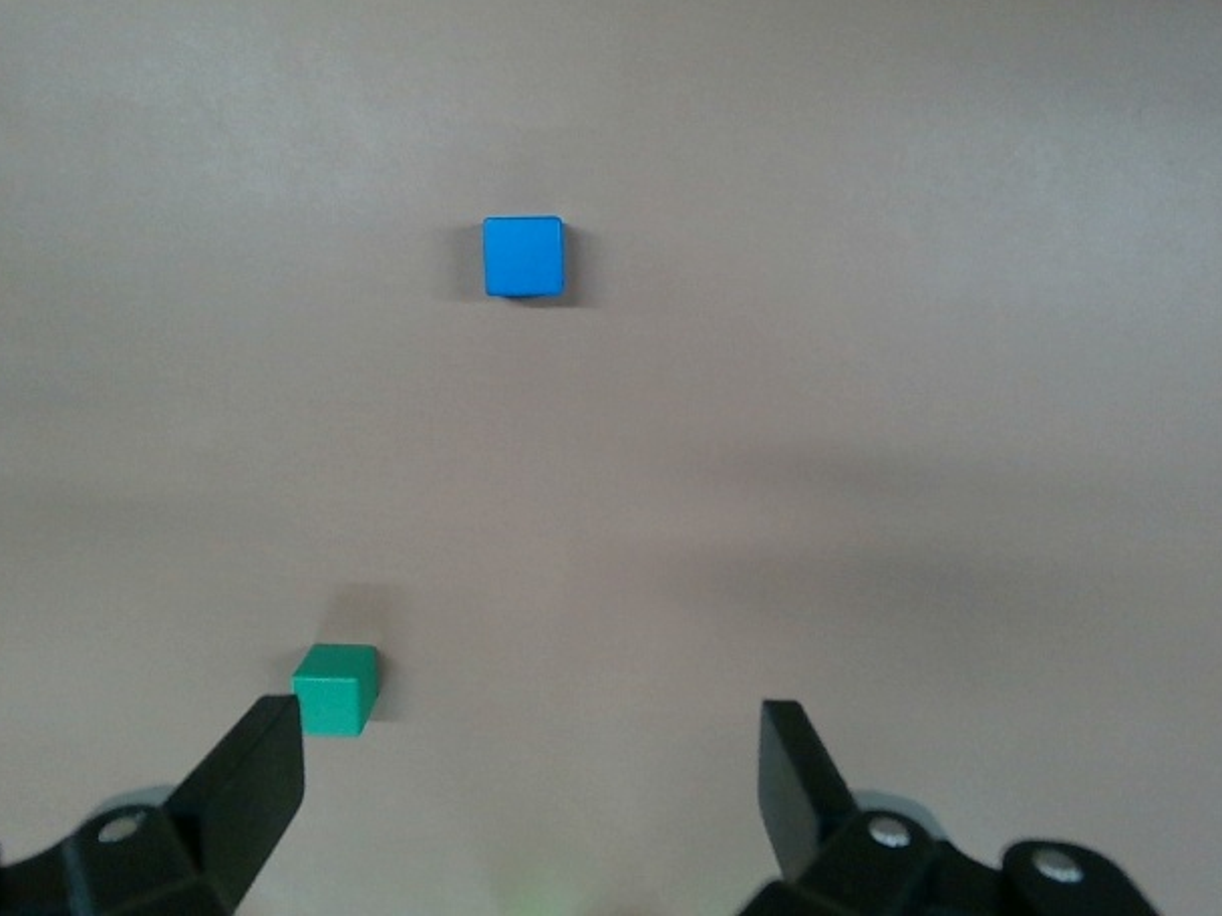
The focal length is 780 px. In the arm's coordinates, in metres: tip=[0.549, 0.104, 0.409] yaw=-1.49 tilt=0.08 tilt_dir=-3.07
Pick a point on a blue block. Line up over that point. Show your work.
Blue block: at (520, 242)
Spot straight below the gripper: (570, 408)
Offset right in the image ≈ -0.030 m
Offset up in the image ≈ 0.116 m
Image right, in the arm's axes = (cos(yaw), sin(yaw)) = (cos(-1.49), sin(-1.49)) = (0.081, -0.997)
Image up, in the arm's axes = (-sin(yaw), cos(yaw)) = (0.997, 0.081)
Move = offset right × image right + offset up × image up = -0.030 × (0.081, -0.997) + 0.116 × (0.997, 0.081) = (0.113, 0.039) m
New position = tip + move = (0.549, 0.104) + (0.113, 0.039) = (0.662, 0.143) m
Length of the move = √(0.113² + 0.039²) = 0.120 m
Lined up already (within 0.02 m)? 0.120 ≥ 0.02, so no
